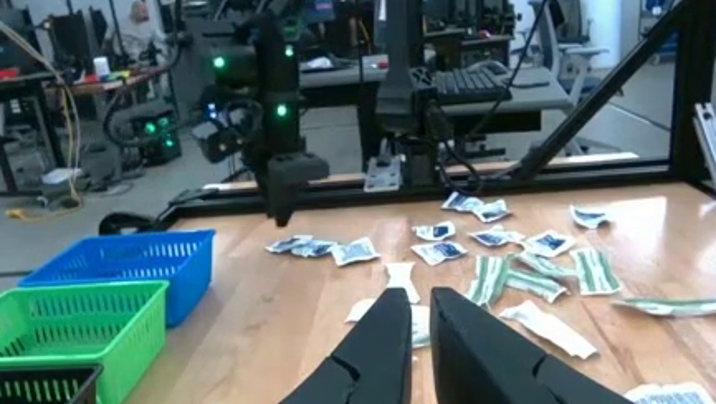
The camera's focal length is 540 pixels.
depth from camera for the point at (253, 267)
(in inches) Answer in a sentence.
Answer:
The point at (253, 267) lies at roughly 24 in from the camera.
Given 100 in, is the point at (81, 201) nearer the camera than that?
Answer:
No.
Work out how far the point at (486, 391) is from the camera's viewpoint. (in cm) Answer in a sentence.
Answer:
Looking through the camera, the point at (486, 391) is about 7 cm away.
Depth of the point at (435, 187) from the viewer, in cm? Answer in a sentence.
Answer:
In camera coordinates, the point at (435, 187) has a depth of 76 cm.
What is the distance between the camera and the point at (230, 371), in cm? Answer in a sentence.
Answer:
The z-distance from the camera to the point at (230, 371) is 42 cm.
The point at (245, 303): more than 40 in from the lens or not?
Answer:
No.
